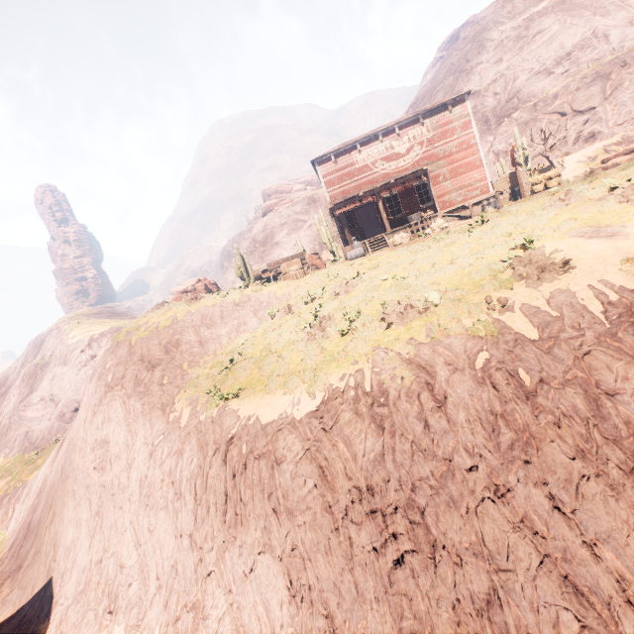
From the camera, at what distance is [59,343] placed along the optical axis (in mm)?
42156

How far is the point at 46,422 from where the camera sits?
34.1m

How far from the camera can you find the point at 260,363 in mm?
11672

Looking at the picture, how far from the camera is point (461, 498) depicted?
591 cm

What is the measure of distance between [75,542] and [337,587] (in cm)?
1064

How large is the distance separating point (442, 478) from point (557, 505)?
1.81 metres

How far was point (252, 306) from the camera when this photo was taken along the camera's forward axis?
16.7 metres

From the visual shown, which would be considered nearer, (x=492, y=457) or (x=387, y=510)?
(x=492, y=457)

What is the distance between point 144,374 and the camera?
13.5 metres

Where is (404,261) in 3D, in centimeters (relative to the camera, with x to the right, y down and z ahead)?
(366, -234, 1323)

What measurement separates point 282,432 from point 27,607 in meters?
12.3

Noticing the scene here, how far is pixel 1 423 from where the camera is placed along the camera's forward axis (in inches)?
1468

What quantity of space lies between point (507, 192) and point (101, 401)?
82.1 ft

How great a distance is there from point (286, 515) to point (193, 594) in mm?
3611

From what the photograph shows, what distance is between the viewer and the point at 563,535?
525 centimetres

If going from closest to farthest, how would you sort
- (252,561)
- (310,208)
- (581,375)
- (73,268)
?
1. (581,375)
2. (252,561)
3. (310,208)
4. (73,268)

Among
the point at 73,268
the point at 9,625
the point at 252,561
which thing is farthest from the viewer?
the point at 73,268

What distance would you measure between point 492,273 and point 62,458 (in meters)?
19.3

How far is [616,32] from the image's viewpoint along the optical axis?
32.1 metres

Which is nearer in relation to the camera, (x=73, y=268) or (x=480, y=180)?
(x=480, y=180)

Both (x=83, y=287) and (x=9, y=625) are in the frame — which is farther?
(x=83, y=287)

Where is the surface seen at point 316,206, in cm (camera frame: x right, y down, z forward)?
(-8, -1825, 5238)

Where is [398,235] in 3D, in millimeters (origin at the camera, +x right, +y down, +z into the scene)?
(4911, -4911, 19047)
